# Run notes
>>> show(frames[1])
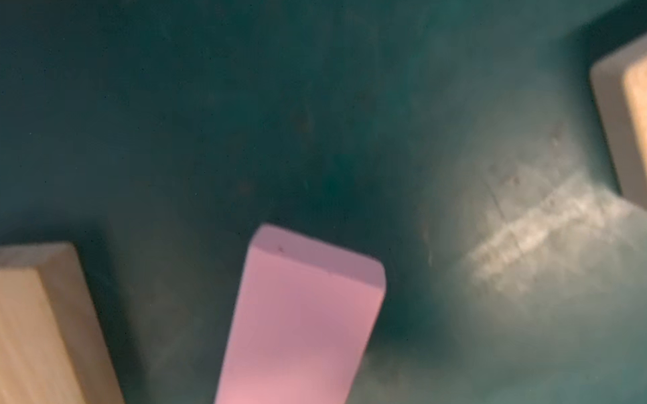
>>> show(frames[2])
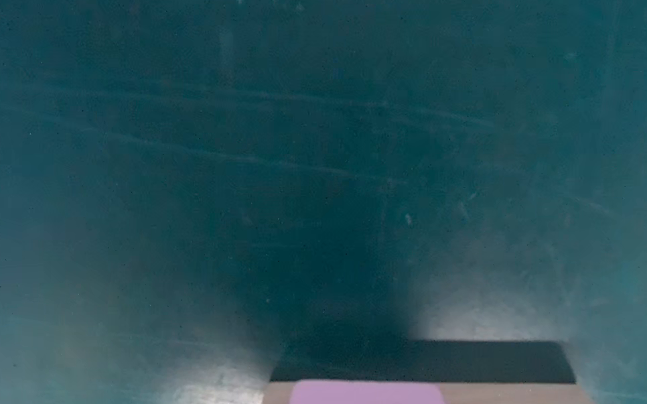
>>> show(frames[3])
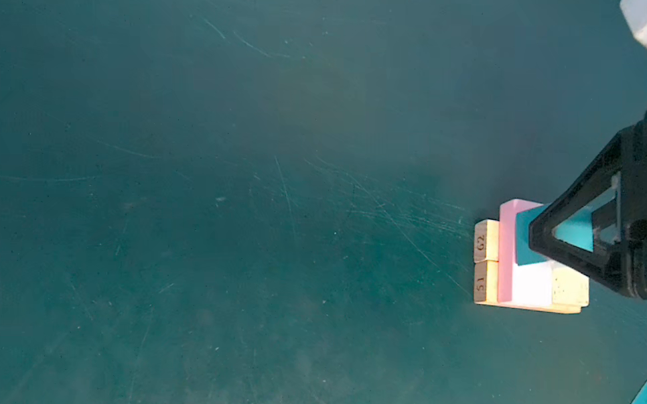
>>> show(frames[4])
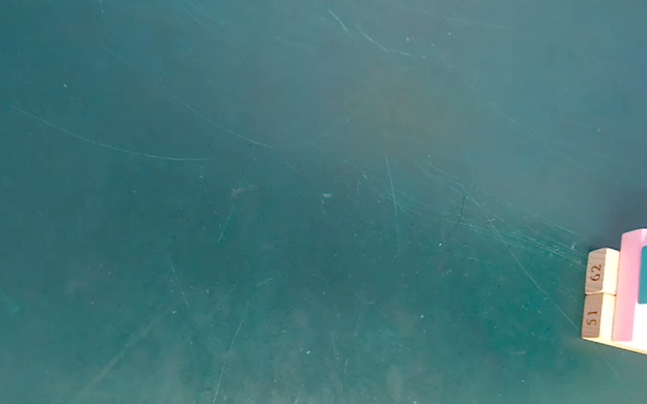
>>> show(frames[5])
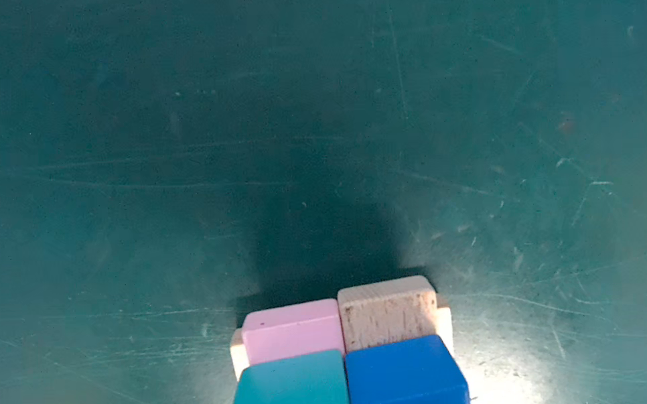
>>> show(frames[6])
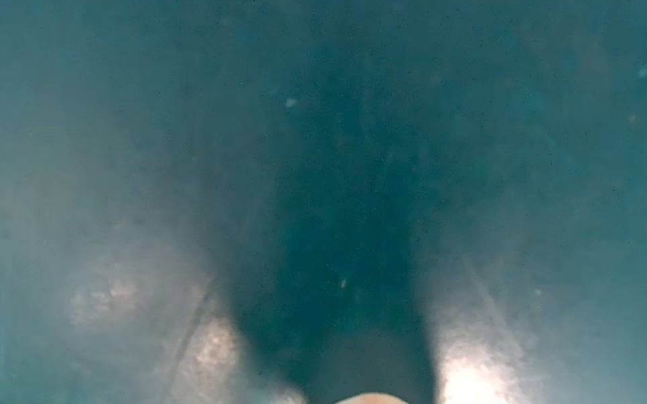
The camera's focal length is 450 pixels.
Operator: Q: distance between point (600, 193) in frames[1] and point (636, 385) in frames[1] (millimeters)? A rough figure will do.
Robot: Roughly 53 millimetres.
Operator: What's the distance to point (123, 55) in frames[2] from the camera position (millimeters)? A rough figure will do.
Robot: Close to 94 millimetres.
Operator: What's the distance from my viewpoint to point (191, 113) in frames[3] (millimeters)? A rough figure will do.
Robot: About 262 millimetres from the camera.
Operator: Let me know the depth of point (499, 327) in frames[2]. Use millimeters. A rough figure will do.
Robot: Close to 100 millimetres.
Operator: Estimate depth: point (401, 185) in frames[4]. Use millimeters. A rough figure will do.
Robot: Maybe 246 millimetres.
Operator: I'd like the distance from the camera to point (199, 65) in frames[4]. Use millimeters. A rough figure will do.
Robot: 241 millimetres.
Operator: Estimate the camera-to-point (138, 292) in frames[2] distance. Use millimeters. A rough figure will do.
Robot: It's 104 millimetres away.
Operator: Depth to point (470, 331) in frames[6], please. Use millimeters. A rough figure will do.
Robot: Roughly 95 millimetres from the viewpoint.
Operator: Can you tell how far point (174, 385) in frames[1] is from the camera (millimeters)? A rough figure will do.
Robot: Around 120 millimetres.
